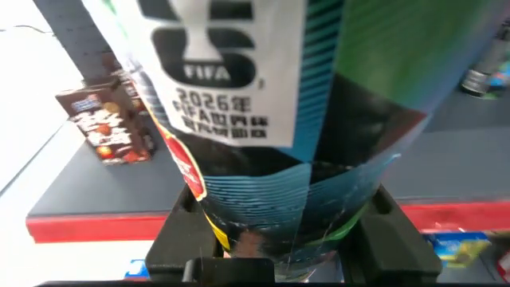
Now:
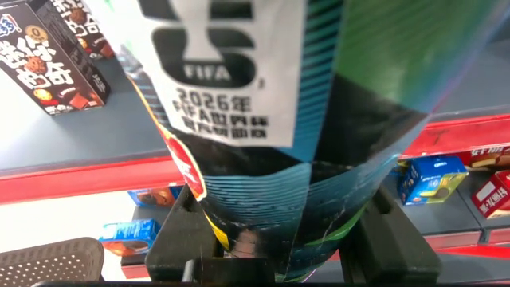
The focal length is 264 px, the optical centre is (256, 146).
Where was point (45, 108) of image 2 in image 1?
[102, 161]
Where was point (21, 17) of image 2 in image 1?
[103, 96]
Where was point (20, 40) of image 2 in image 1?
[98, 111]
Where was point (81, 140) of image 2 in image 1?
[130, 192]
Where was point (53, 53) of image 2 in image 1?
[121, 121]
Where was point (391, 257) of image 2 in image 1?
on the gripper
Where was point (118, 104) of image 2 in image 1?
[161, 159]
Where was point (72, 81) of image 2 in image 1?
[129, 141]
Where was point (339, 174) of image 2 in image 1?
on the gripper
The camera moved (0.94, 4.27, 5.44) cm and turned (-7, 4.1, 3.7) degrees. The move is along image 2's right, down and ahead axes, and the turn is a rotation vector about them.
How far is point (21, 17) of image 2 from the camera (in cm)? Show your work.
In image 1: (103, 96)
Lens distortion: small
Corrected for the turn = (103, 96) rotated by (7, -4.1, -3.7) degrees = (67, 70)
Disparity in y = 70 - 17 = 53 px
Pixels from centre = 70 - 146 = -76 px
Depth = (focal length * move down - pixels from centre * move ahead) / disparity = (264 * 4.27 - (-76) * 5.44) / 53 = (1127.28 - (-413.44)) / 53 = 1540.72 / 53 = 29.1 cm
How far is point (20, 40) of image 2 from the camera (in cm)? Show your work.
In image 1: (98, 111)
Lens distortion: small
Corrected for the turn = (98, 111) rotated by (7, -4.1, -3.7) degrees = (64, 87)
Disparity in y = 87 - 40 = 47 px
Pixels from centre = 87 - 146 = -59 px
Depth = (focal length * move down - pixels from centre * move ahead) / disparity = (264 * 4.27 - (-59) * 5.44) / 47 = (1127.28 - (-320.96)) / 47 = 1448.24 / 47 = 30.8 cm
